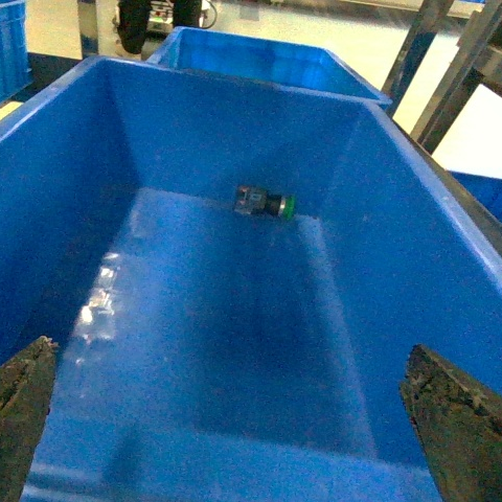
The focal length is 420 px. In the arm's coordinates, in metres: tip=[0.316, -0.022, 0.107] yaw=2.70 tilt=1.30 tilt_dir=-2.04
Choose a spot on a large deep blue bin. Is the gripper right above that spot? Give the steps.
Large deep blue bin: at (235, 349)
Where the gripper would land: (201, 436)
Gap right in the image ≈ 0.057 m
Gap up in the image ≈ 0.161 m
Image right, in the arm's axes = (cos(yaw), sin(yaw)) = (cos(2.70), sin(2.70)) = (-0.904, 0.427)
Image up, in the arm's axes = (-sin(yaw), cos(yaw)) = (-0.427, -0.904)
Move = gap right × image right + gap up × image up = 0.057 × (-0.904, 0.427) + 0.161 × (-0.427, -0.904) = (-0.120, -0.121) m
New position = tip + move = (0.316, -0.022) + (-0.120, -0.121) = (0.196, -0.143) m
Length of the move = √((-0.120)² + (-0.121)²) = 0.170 m
Lined up (within 0.02 m)? 0.170 ≥ 0.02, so no
